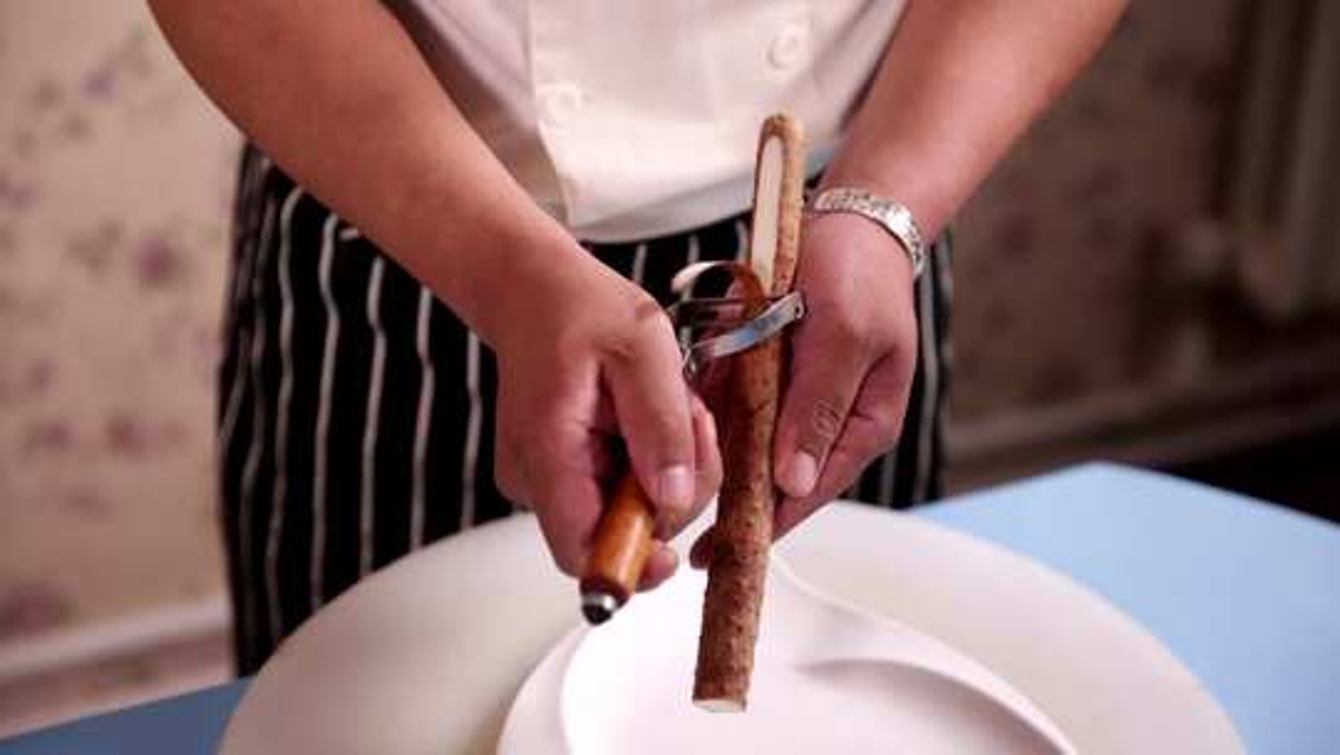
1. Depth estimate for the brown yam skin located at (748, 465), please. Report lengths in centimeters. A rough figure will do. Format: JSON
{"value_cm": 111}
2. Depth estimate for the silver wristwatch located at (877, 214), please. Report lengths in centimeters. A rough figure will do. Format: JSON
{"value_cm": 125}
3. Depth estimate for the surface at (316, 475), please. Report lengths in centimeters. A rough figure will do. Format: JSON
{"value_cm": 156}
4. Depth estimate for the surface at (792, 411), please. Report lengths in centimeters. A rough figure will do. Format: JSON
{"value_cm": 114}
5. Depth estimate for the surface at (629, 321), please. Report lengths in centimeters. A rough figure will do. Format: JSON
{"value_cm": 108}
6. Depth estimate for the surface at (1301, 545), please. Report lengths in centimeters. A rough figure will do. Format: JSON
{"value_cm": 140}
